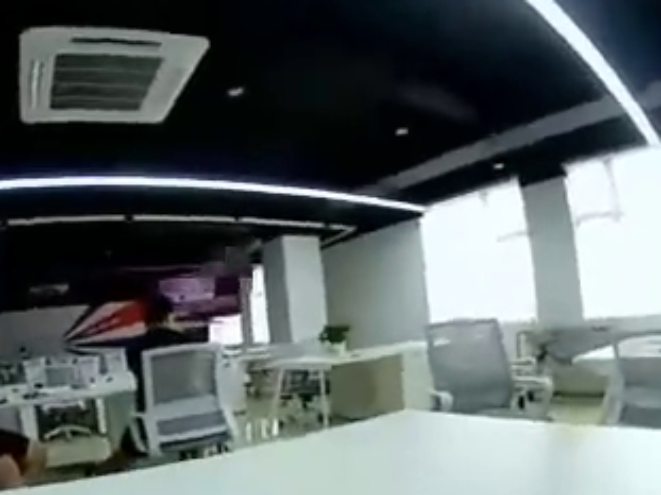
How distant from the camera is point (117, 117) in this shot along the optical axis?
95.62 inches

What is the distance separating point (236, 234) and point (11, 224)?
2.770m

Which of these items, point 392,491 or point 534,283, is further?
point 534,283

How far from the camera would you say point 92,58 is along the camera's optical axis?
1.840 meters

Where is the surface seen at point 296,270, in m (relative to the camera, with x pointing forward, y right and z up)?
(5.569, -0.420, -0.292)

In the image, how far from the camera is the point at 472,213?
523.6 centimetres

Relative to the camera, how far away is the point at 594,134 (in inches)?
158.28

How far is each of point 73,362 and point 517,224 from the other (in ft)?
16.980

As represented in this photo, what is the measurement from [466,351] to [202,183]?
261.0 centimetres

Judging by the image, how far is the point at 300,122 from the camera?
10.678 feet

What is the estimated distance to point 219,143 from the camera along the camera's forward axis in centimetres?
332.0

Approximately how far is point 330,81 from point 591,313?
3571 mm

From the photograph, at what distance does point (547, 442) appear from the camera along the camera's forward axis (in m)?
0.732

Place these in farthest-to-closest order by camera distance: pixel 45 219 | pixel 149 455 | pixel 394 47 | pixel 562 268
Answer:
pixel 562 268, pixel 45 219, pixel 394 47, pixel 149 455

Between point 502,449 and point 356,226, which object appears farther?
point 356,226

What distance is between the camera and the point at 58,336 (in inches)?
162.48

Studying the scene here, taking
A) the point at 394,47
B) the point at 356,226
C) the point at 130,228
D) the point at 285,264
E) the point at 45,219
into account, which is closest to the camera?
the point at 394,47

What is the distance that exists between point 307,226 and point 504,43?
3754 millimetres

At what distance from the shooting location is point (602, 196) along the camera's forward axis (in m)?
4.258

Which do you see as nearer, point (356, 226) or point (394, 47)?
point (394, 47)

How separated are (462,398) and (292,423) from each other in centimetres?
268.7

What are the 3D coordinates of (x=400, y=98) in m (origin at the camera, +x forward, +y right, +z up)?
(3.123, 0.522, 1.095)

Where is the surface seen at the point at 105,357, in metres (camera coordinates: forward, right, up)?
(4.294, -2.430, -1.125)
